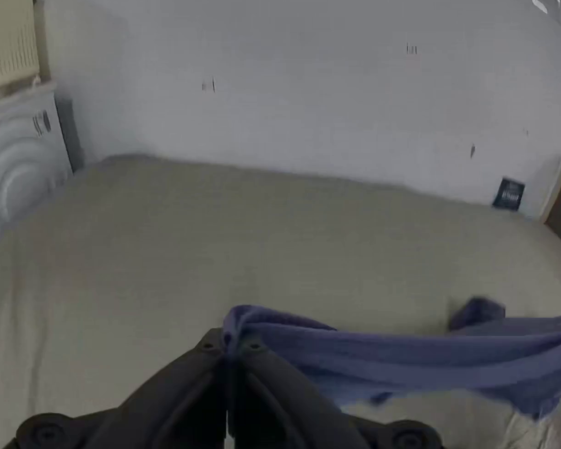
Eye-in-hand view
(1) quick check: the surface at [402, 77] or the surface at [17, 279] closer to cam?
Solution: The surface at [17, 279]
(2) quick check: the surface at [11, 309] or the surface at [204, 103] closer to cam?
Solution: The surface at [11, 309]
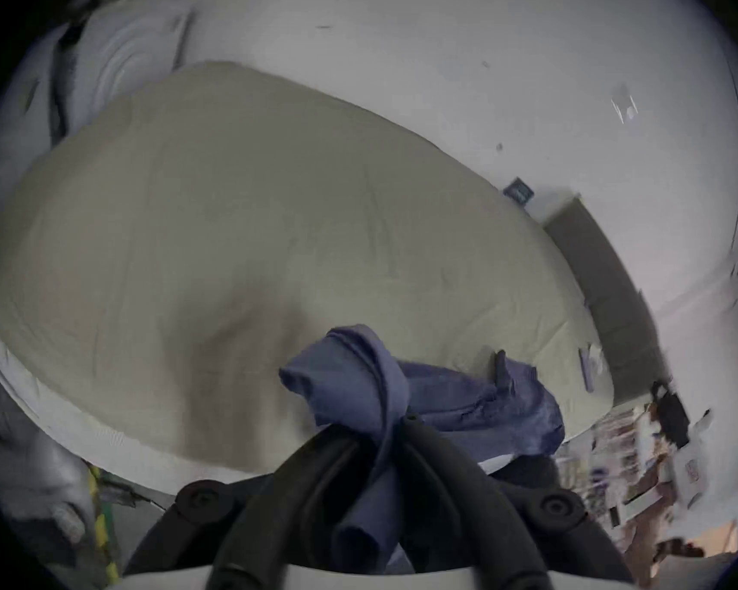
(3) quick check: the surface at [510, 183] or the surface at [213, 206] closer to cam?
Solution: The surface at [213, 206]
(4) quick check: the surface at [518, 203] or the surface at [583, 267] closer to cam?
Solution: The surface at [583, 267]
